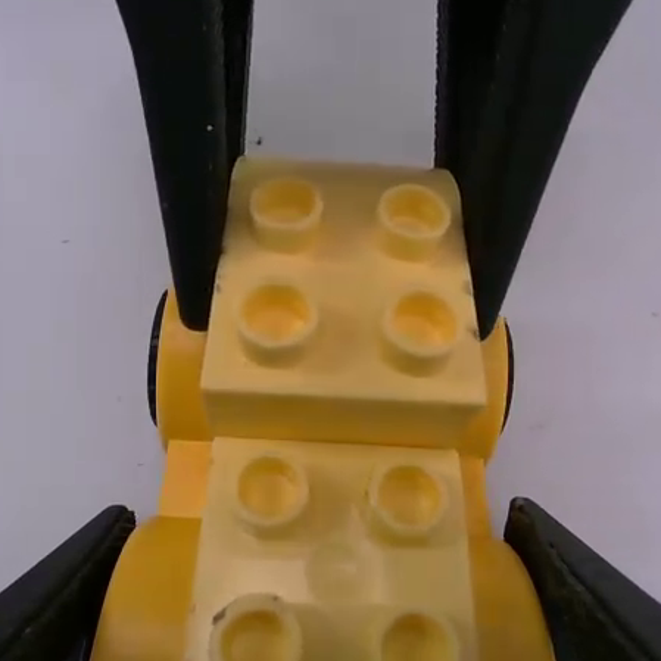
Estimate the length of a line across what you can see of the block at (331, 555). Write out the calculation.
Physical size ~ 3.1 cm
Endpoints: (198, 555), (468, 555)
Apparent size = 468 - 198 = 270 px
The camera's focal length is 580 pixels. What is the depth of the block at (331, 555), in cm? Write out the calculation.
Distance from the camera = focal length * physical size / apparent size = 580 * 3.1 / 270 = 6.7 cm
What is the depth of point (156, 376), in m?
0.089
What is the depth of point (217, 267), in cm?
7.4
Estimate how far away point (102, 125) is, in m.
0.159
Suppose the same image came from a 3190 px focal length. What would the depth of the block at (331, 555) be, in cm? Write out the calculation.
Distance from the camera = focal length * physical size / apparent size = 3190 * 3.1 / 270 = 36.6 cm
